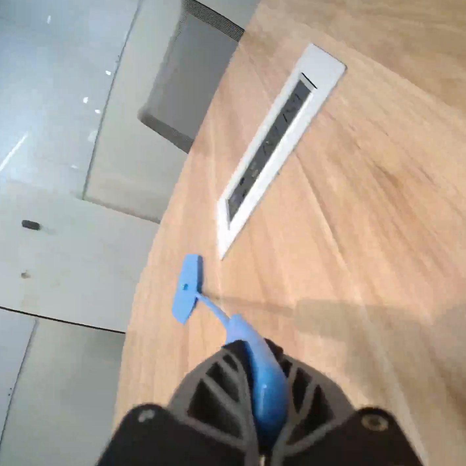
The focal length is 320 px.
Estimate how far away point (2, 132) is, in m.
2.349
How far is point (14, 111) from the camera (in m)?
2.250
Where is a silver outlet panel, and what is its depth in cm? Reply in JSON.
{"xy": [279, 143], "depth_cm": 33.3}
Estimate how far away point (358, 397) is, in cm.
15.6
